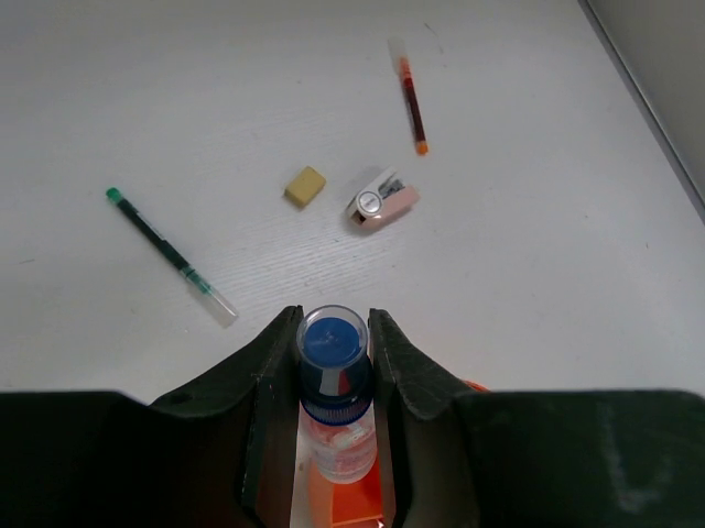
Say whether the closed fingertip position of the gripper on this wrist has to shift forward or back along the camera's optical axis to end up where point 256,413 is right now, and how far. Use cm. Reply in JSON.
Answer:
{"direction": "back", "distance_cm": 7.0}

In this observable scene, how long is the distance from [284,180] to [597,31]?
1.693 feet

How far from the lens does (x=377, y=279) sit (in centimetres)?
38.7

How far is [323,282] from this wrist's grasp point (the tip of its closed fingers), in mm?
224

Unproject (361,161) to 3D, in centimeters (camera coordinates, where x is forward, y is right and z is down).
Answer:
(41.6, 0.6, -10.5)

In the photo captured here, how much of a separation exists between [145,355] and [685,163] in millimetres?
693

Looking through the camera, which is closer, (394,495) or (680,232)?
(394,495)

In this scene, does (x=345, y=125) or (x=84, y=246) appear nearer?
(x=84, y=246)

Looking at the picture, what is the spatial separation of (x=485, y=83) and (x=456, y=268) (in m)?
0.237

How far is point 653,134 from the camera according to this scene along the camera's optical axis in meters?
0.566

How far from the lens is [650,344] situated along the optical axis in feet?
1.508

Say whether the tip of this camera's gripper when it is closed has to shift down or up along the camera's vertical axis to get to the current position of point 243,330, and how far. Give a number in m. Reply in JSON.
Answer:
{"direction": "down", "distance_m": 0.032}

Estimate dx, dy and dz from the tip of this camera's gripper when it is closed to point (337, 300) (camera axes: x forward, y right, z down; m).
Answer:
(0.222, -0.010, 0.010)

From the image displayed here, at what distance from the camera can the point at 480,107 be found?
484 mm

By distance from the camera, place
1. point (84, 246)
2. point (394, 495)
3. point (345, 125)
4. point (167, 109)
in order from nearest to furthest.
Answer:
point (394, 495), point (84, 246), point (167, 109), point (345, 125)

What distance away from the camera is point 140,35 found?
0.385 m

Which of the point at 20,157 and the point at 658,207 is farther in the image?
the point at 658,207

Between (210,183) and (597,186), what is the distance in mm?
432

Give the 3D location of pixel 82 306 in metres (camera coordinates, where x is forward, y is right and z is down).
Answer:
(0.313, -0.200, 0.027)

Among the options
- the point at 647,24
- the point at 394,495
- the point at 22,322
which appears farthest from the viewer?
the point at 647,24

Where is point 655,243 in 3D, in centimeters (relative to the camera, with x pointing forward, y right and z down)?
(50.6, 35.6, -3.1)

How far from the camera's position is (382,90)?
0.448m

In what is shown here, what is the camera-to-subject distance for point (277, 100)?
408 mm

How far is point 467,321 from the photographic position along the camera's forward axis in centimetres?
40.2

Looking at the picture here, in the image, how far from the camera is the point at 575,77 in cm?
54.9

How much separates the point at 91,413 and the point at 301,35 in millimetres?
475

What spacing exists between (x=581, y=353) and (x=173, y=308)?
1.258ft
